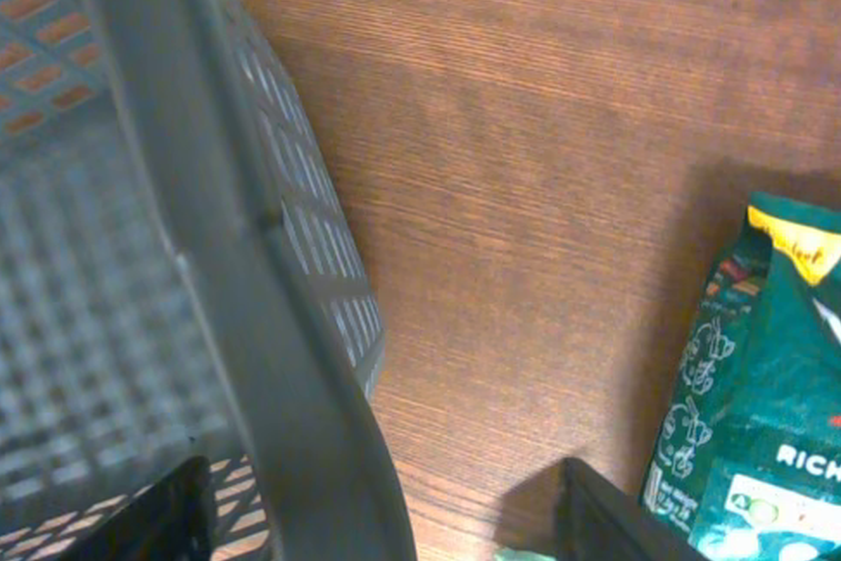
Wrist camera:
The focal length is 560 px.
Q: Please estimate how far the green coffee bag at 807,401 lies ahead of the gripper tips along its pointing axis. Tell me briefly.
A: Roughly 13.2cm ahead of the tips.
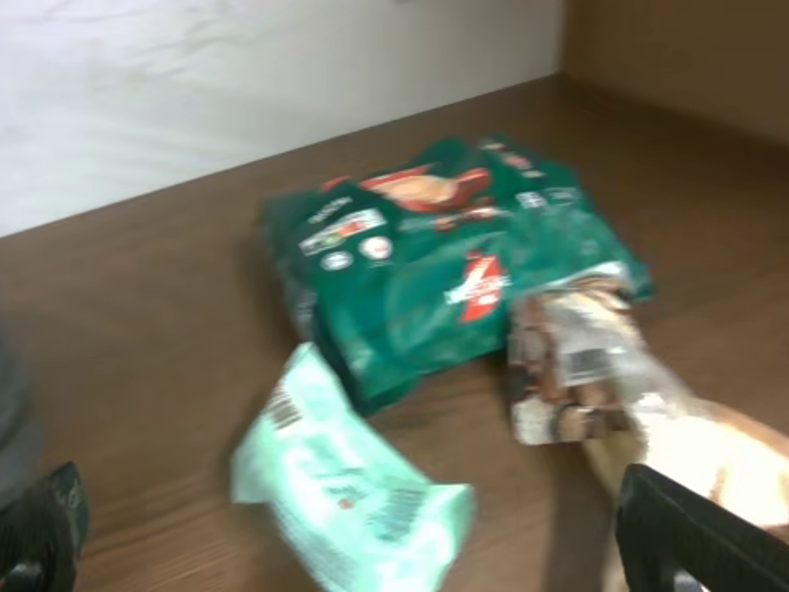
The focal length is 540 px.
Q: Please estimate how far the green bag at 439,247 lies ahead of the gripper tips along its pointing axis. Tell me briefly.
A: Roughly 22.1cm ahead of the tips.
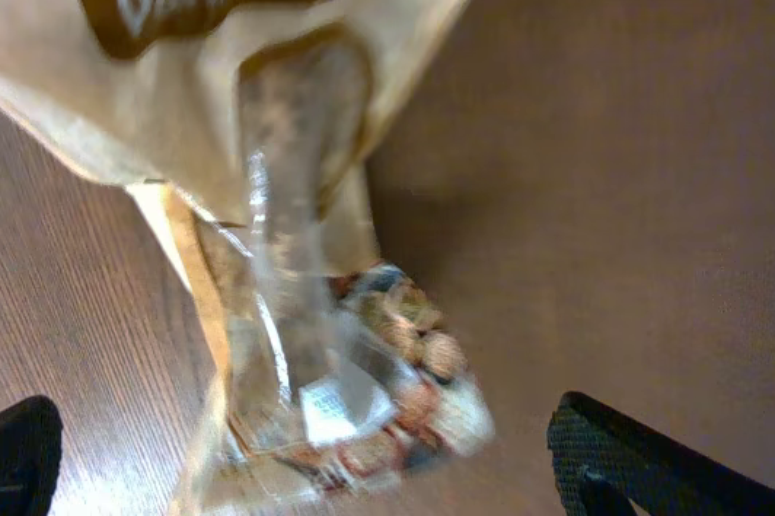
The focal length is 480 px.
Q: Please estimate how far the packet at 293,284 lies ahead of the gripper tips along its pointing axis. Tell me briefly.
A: Roughly 5.4cm ahead of the tips.
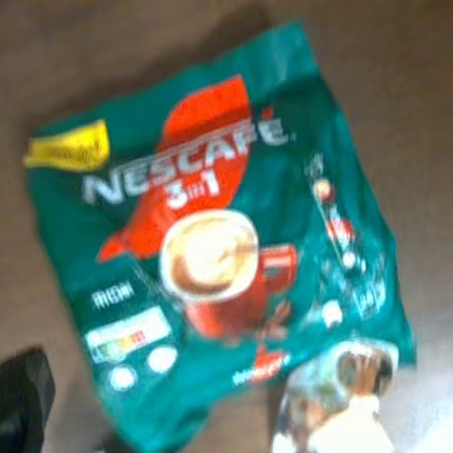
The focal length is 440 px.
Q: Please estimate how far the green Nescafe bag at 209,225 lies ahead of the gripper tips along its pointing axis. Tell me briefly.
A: Roughly 14.9cm ahead of the tips.
